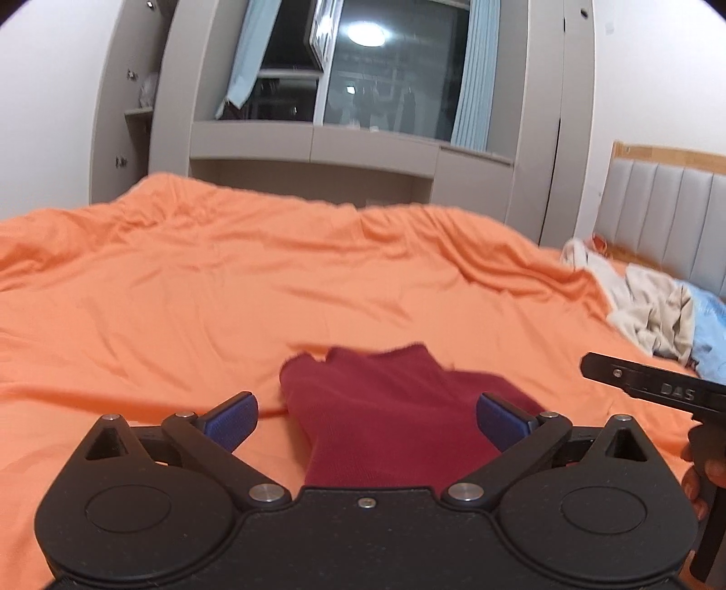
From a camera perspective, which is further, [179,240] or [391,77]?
[391,77]

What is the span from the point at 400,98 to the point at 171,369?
2620 mm

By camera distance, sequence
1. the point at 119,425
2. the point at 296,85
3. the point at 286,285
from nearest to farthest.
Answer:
the point at 119,425 → the point at 286,285 → the point at 296,85

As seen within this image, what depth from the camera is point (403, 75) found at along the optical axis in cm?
217.1

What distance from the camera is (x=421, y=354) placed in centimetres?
40.8

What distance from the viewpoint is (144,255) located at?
0.66m

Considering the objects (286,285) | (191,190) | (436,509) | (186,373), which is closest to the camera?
(436,509)

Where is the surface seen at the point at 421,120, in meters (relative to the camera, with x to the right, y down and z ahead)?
(0.415, -1.508, 2.331)

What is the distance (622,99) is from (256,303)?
7.291 feet

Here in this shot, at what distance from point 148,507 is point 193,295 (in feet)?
1.82

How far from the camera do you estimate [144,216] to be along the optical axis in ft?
2.82

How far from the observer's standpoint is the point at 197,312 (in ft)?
1.57

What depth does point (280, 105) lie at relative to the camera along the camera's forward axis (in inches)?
82.54

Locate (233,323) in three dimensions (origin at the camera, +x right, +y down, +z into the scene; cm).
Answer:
(-19.7, 1.5, 47.2)

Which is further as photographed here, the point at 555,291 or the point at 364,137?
the point at 364,137

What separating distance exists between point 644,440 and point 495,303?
0.65 m

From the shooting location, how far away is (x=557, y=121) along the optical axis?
159.4cm

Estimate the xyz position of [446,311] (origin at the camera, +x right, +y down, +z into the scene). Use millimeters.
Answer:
(145, -3, 618)

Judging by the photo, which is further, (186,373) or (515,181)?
(515,181)

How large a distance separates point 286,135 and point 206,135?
45.9cm

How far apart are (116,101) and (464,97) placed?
224.0cm

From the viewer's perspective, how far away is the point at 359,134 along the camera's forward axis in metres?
1.60

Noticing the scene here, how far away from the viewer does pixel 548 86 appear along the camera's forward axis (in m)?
1.50
